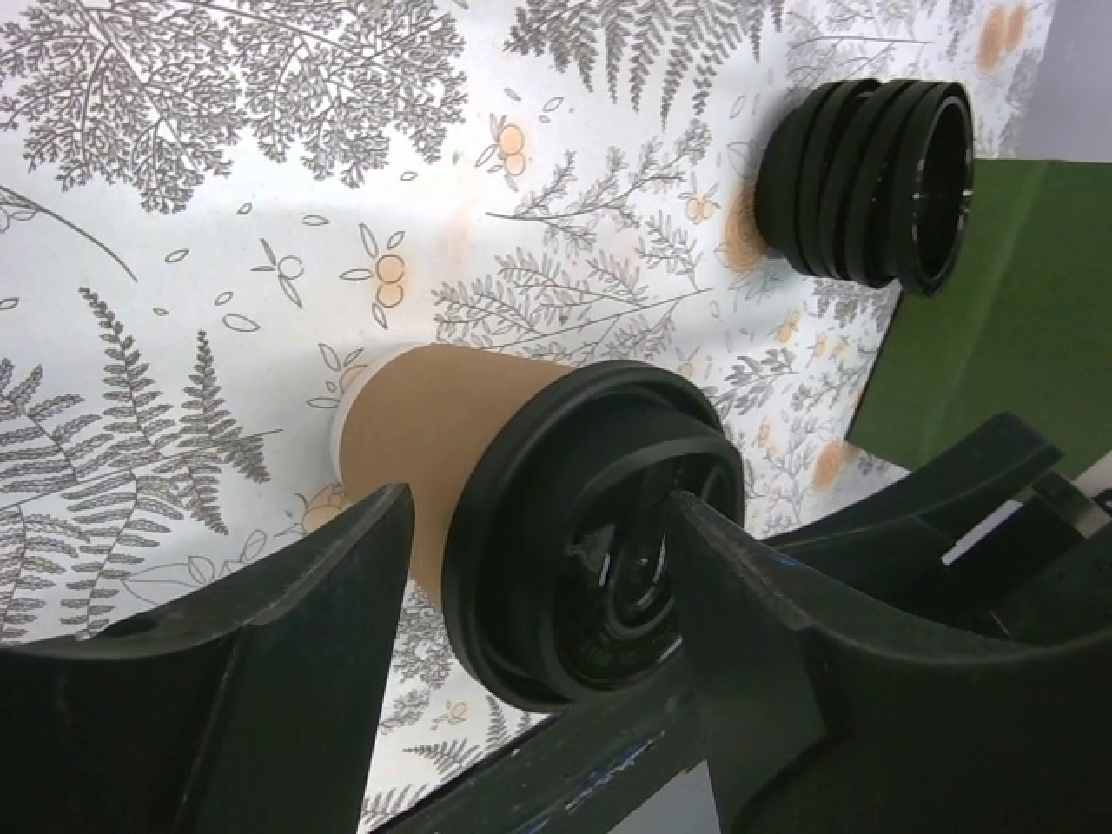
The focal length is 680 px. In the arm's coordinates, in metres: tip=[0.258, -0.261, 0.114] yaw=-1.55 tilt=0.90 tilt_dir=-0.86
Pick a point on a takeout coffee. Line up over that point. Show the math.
Takeout coffee: at (542, 468)
Where the gripper would land: (536, 505)
Offset right in the picture: about -0.002 m
Offset up in the picture: about 0.010 m
Picture right, in the arm's axes = (cos(yaw), sin(yaw)) = (cos(-1.55), sin(-1.55)) = (0.021, -1.000)
Picture up, in the arm's axes = (-sin(yaw), cos(yaw)) = (1.000, 0.021)
Move = offset right * picture right + offset up * picture up = -0.002 * (0.021, -1.000) + 0.010 * (1.000, 0.021) = (0.010, 0.002) m
Target = tip + move = (0.258, -0.261) + (0.010, 0.002) = (0.268, -0.259) m
Distance to move = sqrt(0.010^2 + 0.002^2) = 0.010 m
Lined up to begin with (within 0.02 m)? 0.010 < 0.02, so yes
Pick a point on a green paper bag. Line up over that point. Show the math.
Green paper bag: at (1017, 334)
Where the gripper would land: (536, 505)
Offset right in the picture: about 0.410 m
Offset up in the picture: about -0.025 m (measured in the arm's xy plane; from this camera angle, the point appears above the landing spot)
Picture right, in the arm's axes = (cos(yaw), sin(yaw)) = (cos(-1.55), sin(-1.55)) = (0.021, -1.000)
Picture up, in the arm's axes = (-sin(yaw), cos(yaw)) = (1.000, 0.021)
Move = offset right * picture right + offset up * picture up = 0.410 * (0.021, -1.000) + (-0.025) * (1.000, 0.021) = (-0.016, -0.411) m
Target = tip + move = (0.258, -0.261) + (-0.016, -0.411) = (0.242, -0.672) m
Distance to move = sqrt((-0.016)^2 + (-0.411)^2) = 0.411 m
Lined up to begin with (within 0.02 m)? 0.411 >= 0.02, so no
